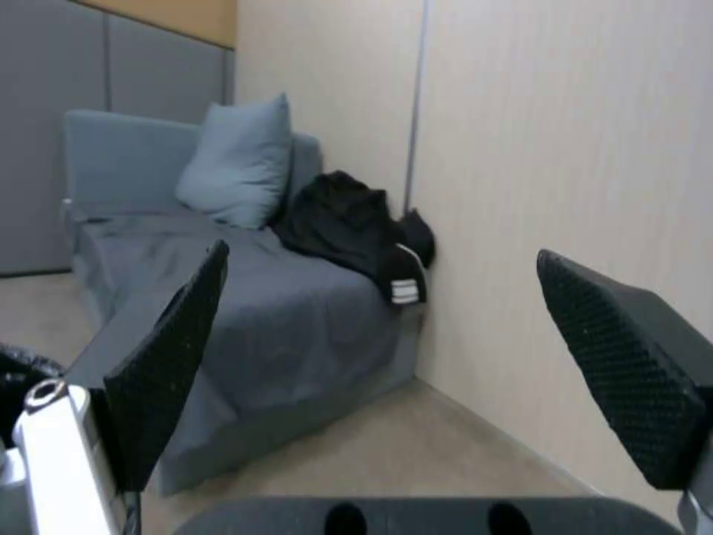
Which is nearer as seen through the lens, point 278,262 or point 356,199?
point 278,262

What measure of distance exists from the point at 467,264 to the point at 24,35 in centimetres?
181.9

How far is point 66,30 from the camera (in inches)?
59.55

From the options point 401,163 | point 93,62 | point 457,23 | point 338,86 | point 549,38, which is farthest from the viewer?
point 93,62

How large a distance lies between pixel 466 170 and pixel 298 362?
593mm

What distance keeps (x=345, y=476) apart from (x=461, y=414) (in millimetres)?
396

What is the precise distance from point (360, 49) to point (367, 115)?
0.579 feet

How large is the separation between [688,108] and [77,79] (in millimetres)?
2071

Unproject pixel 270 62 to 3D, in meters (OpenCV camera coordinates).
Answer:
(-0.401, -0.713, 1.661)

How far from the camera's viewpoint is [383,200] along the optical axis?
1163 millimetres

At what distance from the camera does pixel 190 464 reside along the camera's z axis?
689 mm

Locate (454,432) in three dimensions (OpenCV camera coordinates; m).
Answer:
(0.249, 0.315, 0.941)

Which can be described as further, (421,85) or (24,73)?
(24,73)

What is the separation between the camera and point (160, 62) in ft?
5.703

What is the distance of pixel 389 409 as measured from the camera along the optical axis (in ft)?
3.276

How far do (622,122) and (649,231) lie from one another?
6.84 inches

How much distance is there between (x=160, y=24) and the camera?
1.708m

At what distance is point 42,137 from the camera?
1518 millimetres

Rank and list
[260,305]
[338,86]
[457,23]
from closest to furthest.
[260,305]
[457,23]
[338,86]

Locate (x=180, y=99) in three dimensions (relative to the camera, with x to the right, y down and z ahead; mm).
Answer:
(-897, -647, 1821)

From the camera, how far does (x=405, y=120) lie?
1125mm

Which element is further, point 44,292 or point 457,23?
point 44,292

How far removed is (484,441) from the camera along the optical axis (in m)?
0.922
